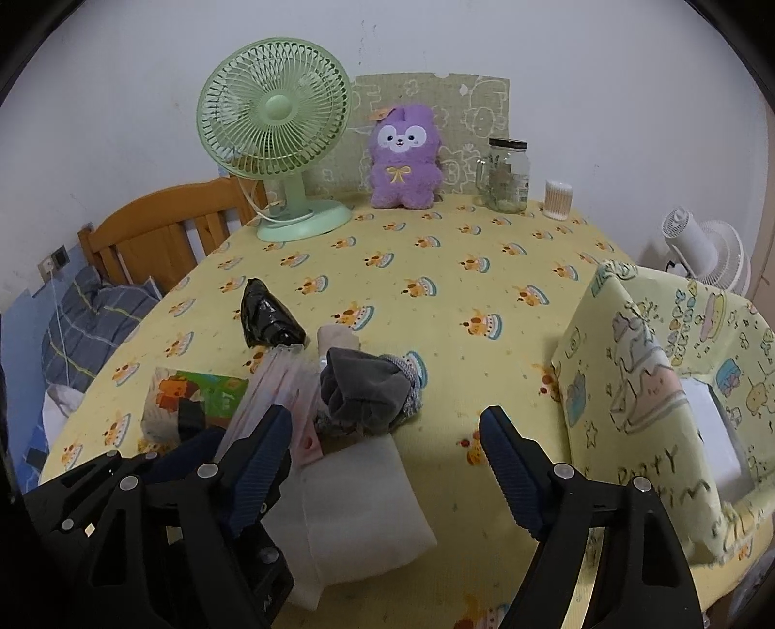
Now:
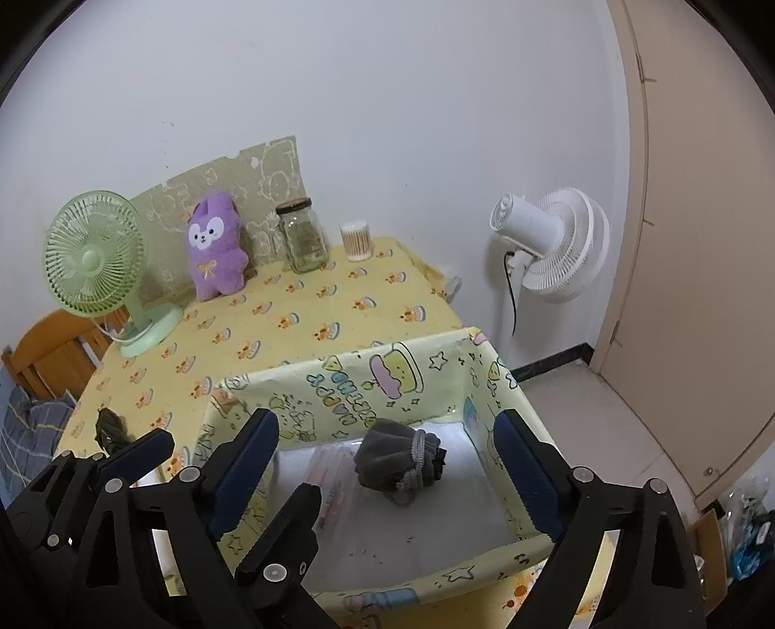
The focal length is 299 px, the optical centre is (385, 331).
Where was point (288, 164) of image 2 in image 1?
[497, 104]
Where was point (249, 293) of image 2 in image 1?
[443, 213]
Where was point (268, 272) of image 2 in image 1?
[457, 201]
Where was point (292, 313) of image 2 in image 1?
[513, 243]
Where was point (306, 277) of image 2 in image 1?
[508, 217]
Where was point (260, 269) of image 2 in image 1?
[445, 196]
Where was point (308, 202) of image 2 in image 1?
[523, 145]
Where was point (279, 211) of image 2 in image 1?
[493, 142]
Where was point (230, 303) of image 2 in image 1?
[421, 216]
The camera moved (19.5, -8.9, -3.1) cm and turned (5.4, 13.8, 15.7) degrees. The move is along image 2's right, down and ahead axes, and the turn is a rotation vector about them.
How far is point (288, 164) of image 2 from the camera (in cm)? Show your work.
Same point in image 1: (497, 104)
Lens distortion: too large to triangulate
Estimated depth ≈ 54.6 cm
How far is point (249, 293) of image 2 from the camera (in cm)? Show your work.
Same point in image 1: (443, 213)
Lens distortion: too large to triangulate
Estimated depth ≈ 54.2 cm
